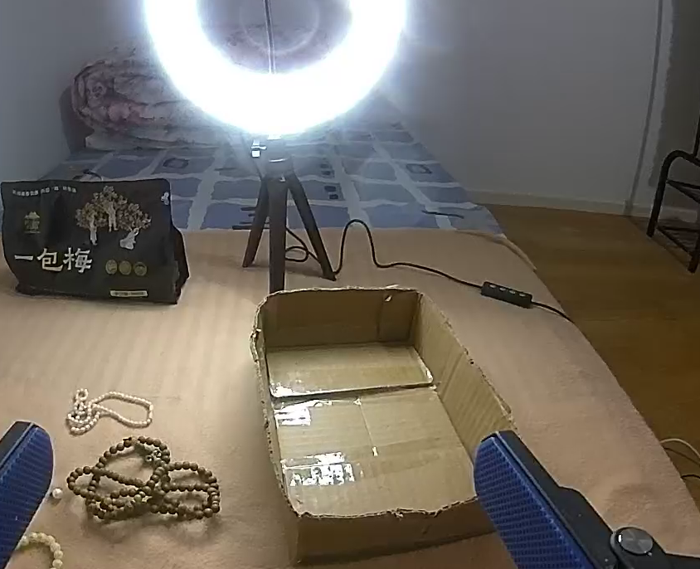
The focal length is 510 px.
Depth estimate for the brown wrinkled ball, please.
no brown wrinkled ball in view
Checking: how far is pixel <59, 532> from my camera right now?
29.1 centimeters
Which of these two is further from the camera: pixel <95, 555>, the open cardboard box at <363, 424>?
the open cardboard box at <363, 424>
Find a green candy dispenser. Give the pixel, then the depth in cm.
can't see any green candy dispenser
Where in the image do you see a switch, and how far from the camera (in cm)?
<504, 293>, 65.2 centimeters
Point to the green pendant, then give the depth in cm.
not in this picture
